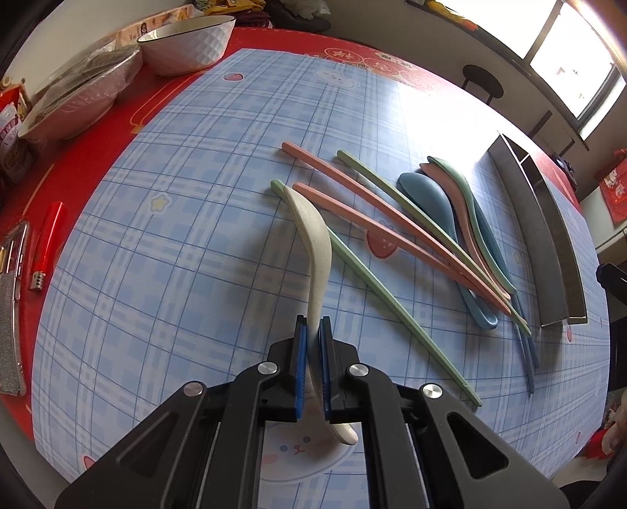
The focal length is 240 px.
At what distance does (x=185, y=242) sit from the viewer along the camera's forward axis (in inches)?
5.40

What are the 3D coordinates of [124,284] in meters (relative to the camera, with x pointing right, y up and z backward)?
(-0.119, -0.015, -0.119)

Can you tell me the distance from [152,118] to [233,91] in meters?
0.096

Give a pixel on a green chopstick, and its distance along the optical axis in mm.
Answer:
(376, 290), 144 mm

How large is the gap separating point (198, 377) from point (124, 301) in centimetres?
6.7

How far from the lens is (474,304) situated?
14.6cm

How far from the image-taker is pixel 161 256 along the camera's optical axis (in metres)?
0.131

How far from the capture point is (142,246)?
130mm

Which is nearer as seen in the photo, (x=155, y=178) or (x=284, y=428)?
(x=284, y=428)

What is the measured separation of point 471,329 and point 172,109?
346 mm

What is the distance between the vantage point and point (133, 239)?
131 millimetres

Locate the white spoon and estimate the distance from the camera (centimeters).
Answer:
[314,243], 11.7 centimeters

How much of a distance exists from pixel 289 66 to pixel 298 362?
35.8 cm

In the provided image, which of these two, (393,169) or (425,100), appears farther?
(425,100)

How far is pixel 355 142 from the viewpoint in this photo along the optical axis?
20.1 centimetres

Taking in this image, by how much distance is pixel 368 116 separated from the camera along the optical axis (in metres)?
0.227

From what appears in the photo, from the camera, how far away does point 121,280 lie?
0.119 metres

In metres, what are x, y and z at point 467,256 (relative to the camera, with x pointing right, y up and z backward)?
(0.115, 0.003, -0.151)

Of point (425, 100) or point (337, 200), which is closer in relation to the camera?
point (337, 200)

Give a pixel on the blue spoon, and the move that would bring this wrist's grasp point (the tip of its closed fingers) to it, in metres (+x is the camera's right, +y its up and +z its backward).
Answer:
[431,204], offset (0.092, 0.078, -0.036)
